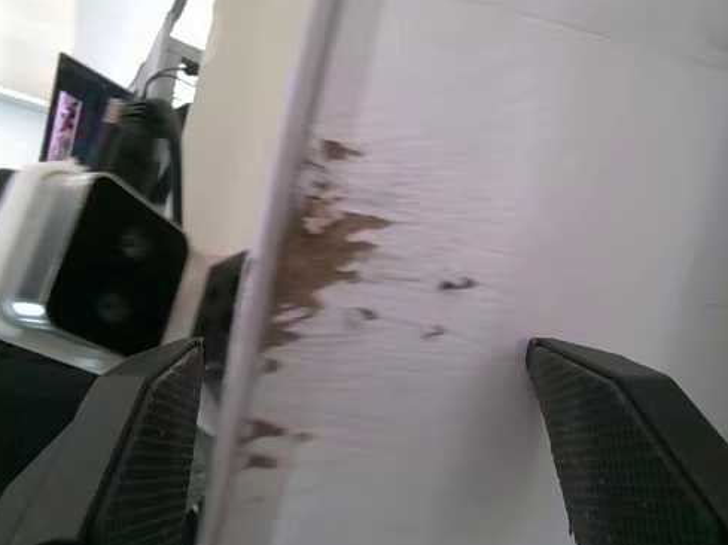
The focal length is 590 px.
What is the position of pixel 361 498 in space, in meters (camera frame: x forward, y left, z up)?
(0.101, 0.001, -0.039)

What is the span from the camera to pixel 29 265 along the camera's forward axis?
5.26 inches

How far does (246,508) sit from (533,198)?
0.076 metres

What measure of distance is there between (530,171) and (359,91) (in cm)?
3.4

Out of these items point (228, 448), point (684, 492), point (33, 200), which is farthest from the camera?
point (33, 200)

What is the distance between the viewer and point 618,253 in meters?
0.112

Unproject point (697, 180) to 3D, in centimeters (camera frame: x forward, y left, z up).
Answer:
(11.4, -6.1, 1.7)

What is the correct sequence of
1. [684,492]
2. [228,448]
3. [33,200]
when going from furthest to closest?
[33,200] > [228,448] > [684,492]

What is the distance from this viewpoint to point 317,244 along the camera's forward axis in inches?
3.98

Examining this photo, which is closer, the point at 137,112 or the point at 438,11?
the point at 438,11

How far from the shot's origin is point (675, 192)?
11.3 centimetres

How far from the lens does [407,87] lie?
0.106m

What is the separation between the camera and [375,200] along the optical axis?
0.339ft

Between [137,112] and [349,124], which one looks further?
[137,112]

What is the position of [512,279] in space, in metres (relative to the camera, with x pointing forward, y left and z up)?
(0.108, -0.026, -0.001)

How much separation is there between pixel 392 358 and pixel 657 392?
4.2 centimetres

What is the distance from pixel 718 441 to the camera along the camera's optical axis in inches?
2.68

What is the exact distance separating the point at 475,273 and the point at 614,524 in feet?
0.149

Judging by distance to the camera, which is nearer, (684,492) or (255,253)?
(684,492)

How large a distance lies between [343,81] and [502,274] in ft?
0.145

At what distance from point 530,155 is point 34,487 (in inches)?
3.65

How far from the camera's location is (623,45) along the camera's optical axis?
0.112 metres

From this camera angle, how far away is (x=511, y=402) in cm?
10.6
